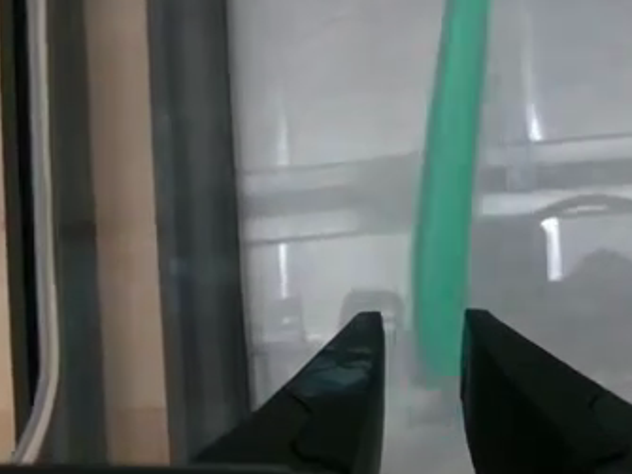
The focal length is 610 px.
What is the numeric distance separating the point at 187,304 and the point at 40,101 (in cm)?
9.4

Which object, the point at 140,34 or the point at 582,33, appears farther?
the point at 140,34

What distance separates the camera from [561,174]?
0.592 ft

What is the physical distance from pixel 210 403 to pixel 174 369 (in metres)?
0.015

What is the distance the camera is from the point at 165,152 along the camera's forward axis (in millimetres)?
203

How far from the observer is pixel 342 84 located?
0.654 ft

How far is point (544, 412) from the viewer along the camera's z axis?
0.216ft

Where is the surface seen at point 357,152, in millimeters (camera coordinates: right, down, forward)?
(14, -27, 198)

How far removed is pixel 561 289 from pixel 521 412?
0.118 meters

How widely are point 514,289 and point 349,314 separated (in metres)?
0.052

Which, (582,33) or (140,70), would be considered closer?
(582,33)

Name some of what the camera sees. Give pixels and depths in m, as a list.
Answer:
- teal-handled spoon (449, 176): 0.187 m

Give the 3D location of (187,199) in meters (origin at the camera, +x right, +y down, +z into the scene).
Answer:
(-0.041, -0.012, 0.199)

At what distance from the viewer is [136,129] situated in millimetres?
208

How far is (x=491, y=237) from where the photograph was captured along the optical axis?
0.606ft

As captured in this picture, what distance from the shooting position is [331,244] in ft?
0.657

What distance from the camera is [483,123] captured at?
18.6 cm
